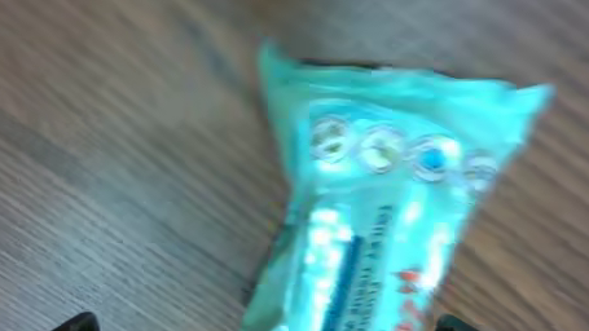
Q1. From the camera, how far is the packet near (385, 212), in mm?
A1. 143 mm

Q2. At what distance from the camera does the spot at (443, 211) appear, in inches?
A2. 5.9 in

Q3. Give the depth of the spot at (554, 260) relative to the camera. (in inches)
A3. 6.9 in

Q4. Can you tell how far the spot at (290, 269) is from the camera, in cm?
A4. 15.0 cm

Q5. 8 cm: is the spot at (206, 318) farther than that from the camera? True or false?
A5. True

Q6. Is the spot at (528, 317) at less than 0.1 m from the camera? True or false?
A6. False

